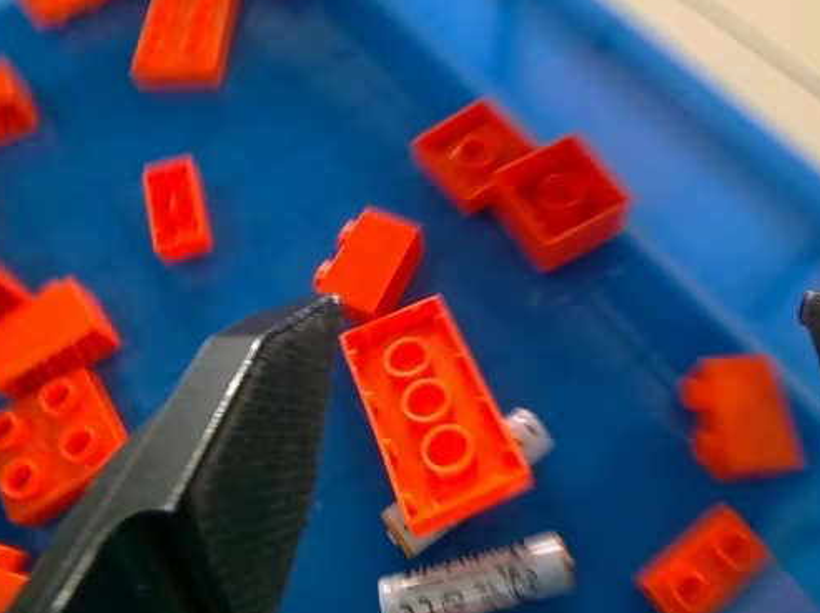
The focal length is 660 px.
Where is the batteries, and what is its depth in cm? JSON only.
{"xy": [471, 587], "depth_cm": 15.5}
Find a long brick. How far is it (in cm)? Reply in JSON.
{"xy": [426, 409], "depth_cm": 16.9}
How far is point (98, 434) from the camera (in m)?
0.170
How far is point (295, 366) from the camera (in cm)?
8.2
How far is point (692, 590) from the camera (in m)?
0.156
